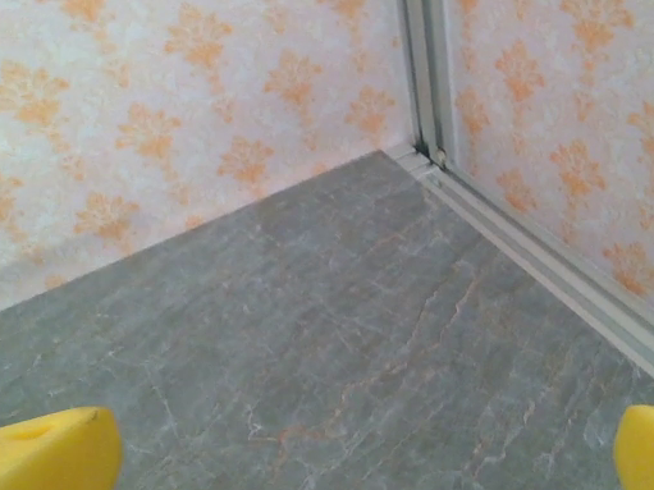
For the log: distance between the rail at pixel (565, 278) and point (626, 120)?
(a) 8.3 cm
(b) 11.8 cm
(b)
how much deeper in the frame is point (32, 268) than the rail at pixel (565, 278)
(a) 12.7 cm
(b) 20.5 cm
(a)
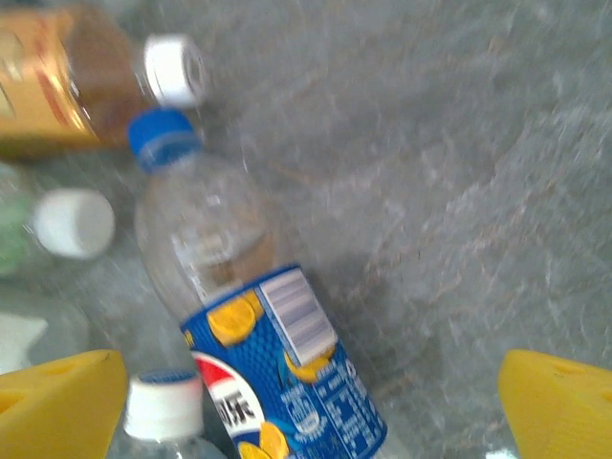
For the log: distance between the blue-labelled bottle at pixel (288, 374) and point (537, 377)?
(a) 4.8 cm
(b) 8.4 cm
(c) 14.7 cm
(b)
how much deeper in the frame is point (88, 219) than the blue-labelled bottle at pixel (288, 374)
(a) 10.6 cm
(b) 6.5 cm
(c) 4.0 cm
(c)
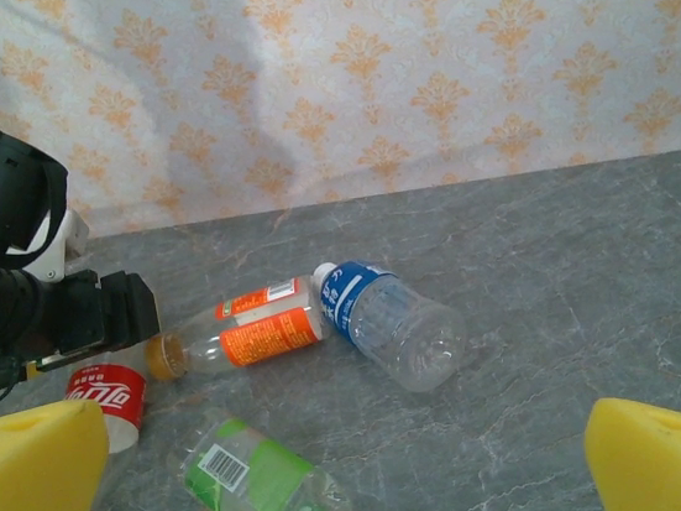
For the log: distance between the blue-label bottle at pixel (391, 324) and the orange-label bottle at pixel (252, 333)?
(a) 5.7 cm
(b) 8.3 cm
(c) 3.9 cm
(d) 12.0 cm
(d)
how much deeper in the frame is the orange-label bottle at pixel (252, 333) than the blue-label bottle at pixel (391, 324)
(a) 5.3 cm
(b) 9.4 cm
(a)
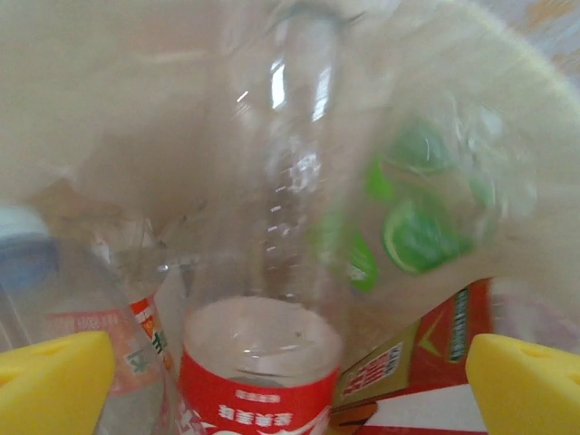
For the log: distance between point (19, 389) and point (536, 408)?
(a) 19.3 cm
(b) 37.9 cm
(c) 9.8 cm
(c)
